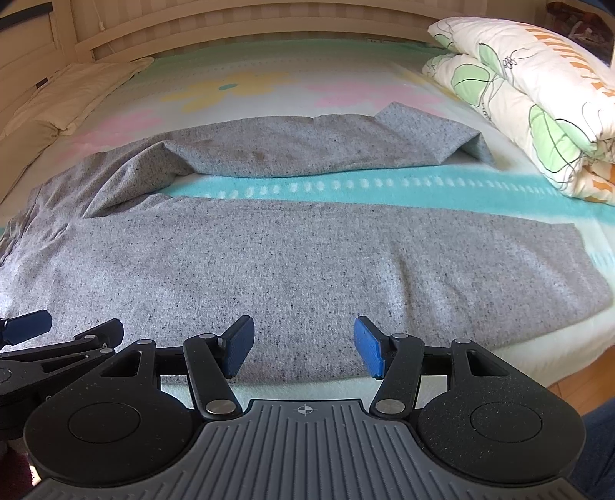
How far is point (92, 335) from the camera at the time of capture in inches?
4.74

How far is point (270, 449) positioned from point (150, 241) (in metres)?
0.276

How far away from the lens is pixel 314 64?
0.678 meters

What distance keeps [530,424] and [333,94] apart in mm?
610

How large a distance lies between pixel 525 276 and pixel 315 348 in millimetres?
221

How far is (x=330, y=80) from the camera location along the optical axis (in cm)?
58.2

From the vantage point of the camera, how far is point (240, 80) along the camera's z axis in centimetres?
61.3

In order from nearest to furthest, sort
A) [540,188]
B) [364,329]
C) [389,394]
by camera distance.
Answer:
[389,394], [364,329], [540,188]

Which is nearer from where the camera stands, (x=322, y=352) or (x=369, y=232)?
(x=322, y=352)

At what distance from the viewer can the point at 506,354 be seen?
0.619 ft

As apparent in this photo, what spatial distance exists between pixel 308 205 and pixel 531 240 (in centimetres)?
26.0

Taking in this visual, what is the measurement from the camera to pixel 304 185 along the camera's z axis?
320mm

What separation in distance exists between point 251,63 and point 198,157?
630 mm

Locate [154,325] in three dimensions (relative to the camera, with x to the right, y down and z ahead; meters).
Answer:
(-0.126, 0.049, 0.207)

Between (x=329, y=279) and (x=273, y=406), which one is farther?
(x=329, y=279)

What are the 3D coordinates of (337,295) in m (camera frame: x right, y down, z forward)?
(0.023, 0.023, 0.223)

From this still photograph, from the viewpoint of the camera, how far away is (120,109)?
1.878 feet

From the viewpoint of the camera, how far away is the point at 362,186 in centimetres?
31.9

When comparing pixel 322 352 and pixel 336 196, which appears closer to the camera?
pixel 322 352

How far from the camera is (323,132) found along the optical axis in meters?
0.377

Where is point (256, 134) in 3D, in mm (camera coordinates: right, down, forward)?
(-76, -196, 392)

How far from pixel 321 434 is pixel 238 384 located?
0.488 feet

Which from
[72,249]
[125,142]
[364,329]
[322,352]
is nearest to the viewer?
[364,329]
